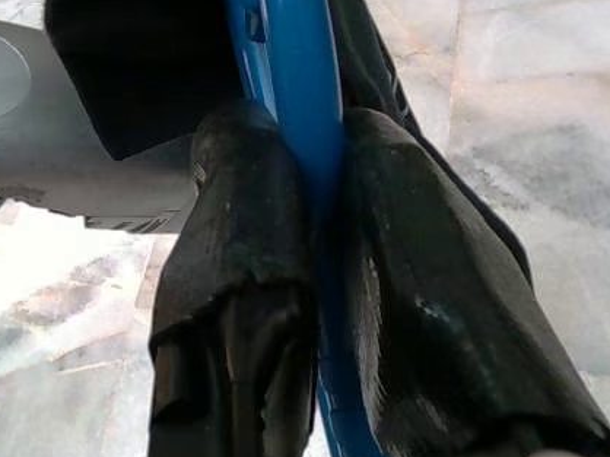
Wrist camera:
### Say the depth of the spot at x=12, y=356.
94.1 cm

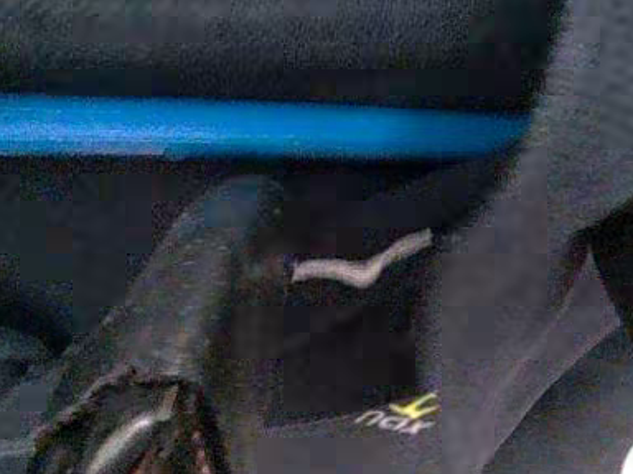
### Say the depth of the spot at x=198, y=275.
6.7 cm

